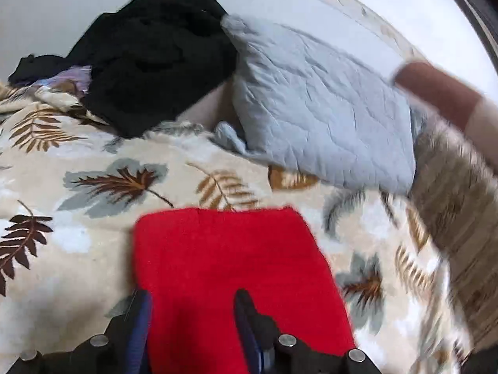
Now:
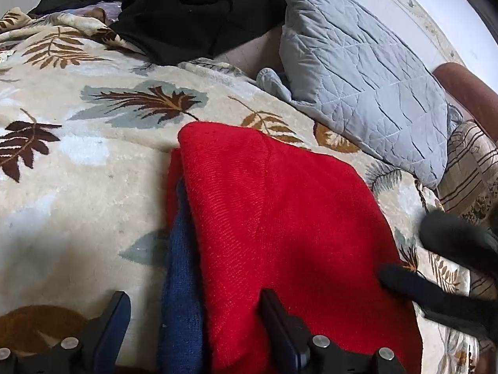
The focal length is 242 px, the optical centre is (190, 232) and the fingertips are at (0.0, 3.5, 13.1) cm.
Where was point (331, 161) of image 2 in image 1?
[271, 213]
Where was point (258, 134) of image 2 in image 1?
[196, 211]
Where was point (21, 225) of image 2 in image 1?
[37, 301]
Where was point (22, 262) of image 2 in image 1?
[42, 326]
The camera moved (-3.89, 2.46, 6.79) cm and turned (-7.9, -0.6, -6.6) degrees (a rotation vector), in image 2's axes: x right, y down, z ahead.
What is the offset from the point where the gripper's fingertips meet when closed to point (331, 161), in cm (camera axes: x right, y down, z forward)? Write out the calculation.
Match in image 1: (271, 213)
Lens distortion: too large to triangulate
Depth ≈ 21.0 cm
Right of the camera ≈ 14.5 cm
Down from the camera ≈ -7.3 cm
Offset = (right, down, depth) − fingertips = (14.5, -7.3, 21.0) − (0.0, 3.5, 13.1) = (14.5, -10.8, 7.9) cm
If I closed now, would that point be between the fingertips? no
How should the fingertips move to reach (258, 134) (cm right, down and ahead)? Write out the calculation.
Match in image 1: (196, 211)
Lens distortion: too large to triangulate
Depth ≈ 16.6 cm
Right of the camera ≈ 5.1 cm
Down from the camera ≈ -7.4 cm
Offset = (right, down, depth) − fingertips = (5.1, -7.4, 16.6) − (0.0, 3.5, 13.1) = (5.1, -10.9, 3.5) cm
If I closed now, would that point be between the fingertips? no
